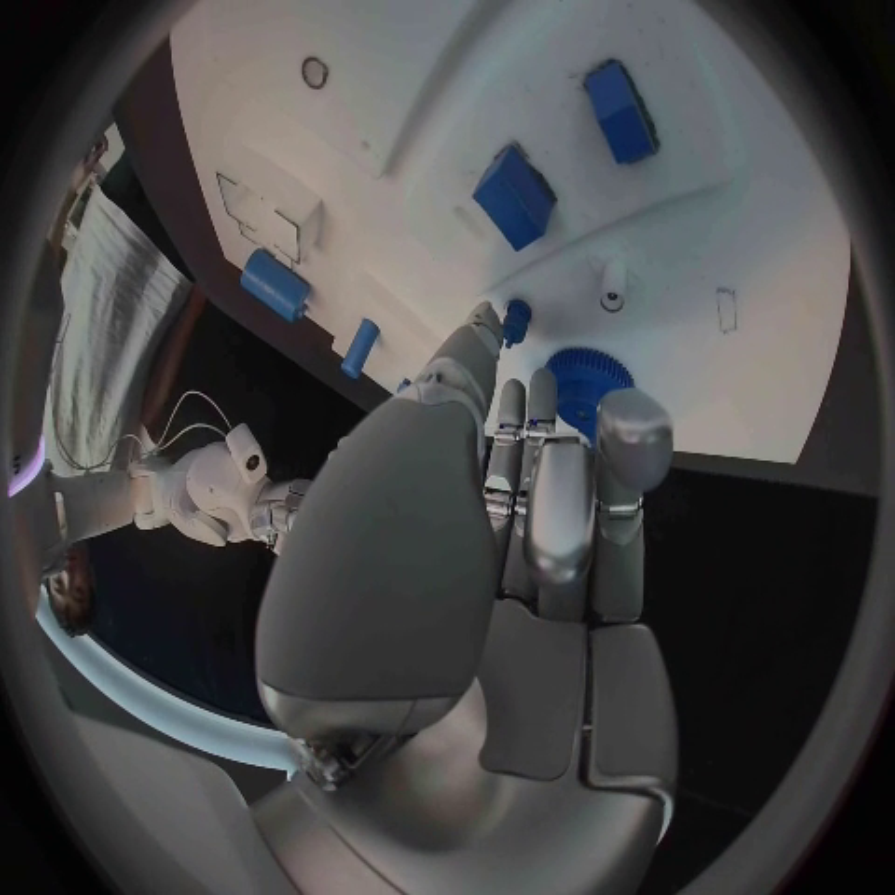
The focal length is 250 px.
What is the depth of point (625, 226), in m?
0.065
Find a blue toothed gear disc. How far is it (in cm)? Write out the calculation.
Location: (593, 386)
Opposite edges: (561, 417), (604, 353)
Apparent size = √((604 − 561)² + (417 − 353)²) = 77 px
Actual size ≈ 4.4 cm
Depth = focal length × actual size / apparent size = 250 × 4.4 / 77 = 14.3 cm
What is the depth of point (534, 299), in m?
0.118
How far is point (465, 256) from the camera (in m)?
0.104
